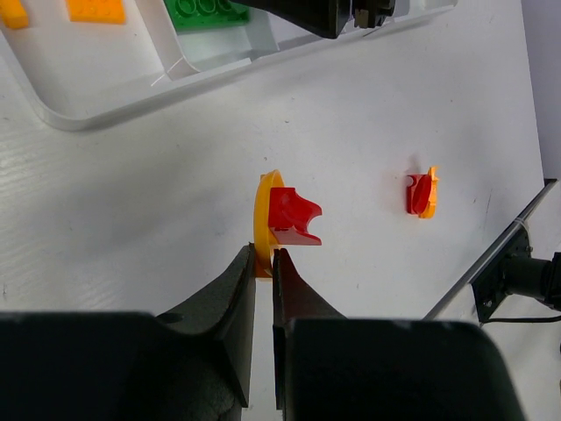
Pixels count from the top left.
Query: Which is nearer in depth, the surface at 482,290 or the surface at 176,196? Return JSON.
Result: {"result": "surface at 176,196"}
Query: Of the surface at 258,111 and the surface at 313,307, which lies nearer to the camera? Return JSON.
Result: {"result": "surface at 313,307"}
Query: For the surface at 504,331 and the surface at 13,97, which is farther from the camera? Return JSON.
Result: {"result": "surface at 504,331"}
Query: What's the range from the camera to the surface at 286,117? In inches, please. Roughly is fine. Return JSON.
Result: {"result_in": 12}
